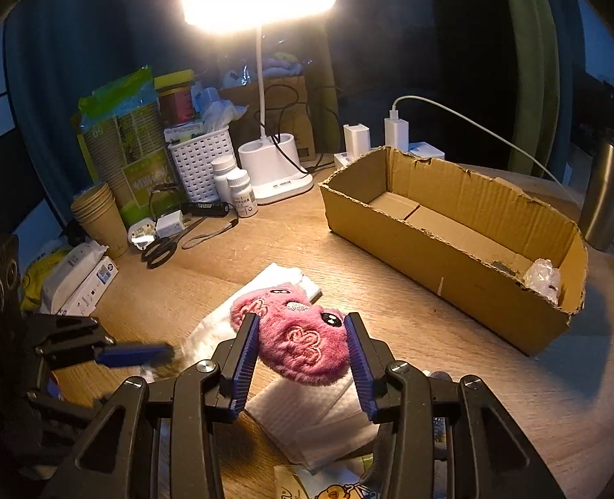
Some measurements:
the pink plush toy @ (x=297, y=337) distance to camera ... 10.5cm.
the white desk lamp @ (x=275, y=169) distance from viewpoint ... 37.7cm.
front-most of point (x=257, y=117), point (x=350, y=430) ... Point (x=350, y=430).
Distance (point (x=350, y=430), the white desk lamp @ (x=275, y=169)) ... 35.4cm.
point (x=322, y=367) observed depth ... 9.6cm.
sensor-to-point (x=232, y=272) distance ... 26.6cm.
